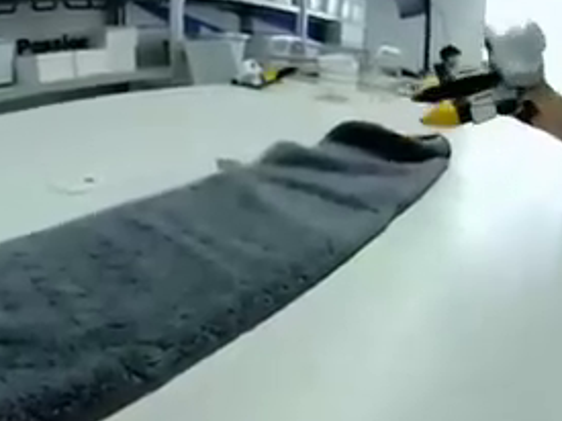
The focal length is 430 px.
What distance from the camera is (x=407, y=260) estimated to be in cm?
33.5

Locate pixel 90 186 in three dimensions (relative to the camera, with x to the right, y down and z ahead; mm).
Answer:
(-192, -27, 413)

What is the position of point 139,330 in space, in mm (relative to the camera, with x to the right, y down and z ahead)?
(-70, 60, 205)

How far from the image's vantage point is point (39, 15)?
2281 millimetres

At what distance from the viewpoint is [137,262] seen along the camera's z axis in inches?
10.59

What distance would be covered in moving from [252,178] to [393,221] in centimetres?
14.7

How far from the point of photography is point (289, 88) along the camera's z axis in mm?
1397

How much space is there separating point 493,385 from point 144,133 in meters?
0.596

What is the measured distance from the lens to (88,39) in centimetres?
258.9

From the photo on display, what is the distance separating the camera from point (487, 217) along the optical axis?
0.465 metres

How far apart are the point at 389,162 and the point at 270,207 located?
23.5 cm

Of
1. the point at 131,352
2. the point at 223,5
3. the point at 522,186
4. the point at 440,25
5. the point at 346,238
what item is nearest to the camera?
the point at 131,352

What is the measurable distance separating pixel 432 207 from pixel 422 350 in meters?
0.263

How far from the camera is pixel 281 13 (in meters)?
4.135

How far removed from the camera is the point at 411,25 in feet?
17.390

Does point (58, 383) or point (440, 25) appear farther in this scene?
point (440, 25)

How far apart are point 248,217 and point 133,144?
1.012 ft

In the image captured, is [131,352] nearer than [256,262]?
Yes

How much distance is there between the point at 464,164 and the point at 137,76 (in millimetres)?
2179

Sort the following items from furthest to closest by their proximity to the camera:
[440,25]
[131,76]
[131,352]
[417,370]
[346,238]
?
[440,25] > [131,76] > [346,238] > [417,370] > [131,352]

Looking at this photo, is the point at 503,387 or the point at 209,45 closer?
the point at 503,387

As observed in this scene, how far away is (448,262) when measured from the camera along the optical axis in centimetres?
34.1

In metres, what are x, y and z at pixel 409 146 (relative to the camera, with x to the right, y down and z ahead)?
(0.183, -0.091, 0.589)
